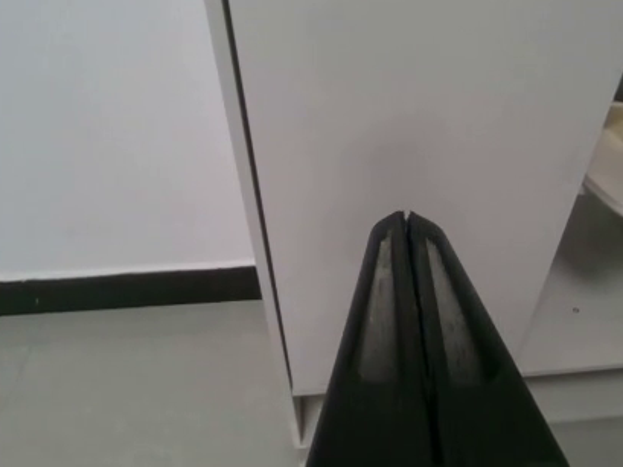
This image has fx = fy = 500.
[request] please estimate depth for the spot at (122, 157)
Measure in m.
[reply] 0.657 meters
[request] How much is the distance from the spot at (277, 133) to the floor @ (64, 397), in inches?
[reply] 23.1 inches
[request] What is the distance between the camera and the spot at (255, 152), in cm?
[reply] 32.4 centimeters
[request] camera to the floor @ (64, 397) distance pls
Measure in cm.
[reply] 71.8 centimeters
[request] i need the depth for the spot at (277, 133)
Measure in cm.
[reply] 31.6 centimeters
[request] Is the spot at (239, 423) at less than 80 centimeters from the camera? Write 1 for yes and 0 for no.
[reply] 1
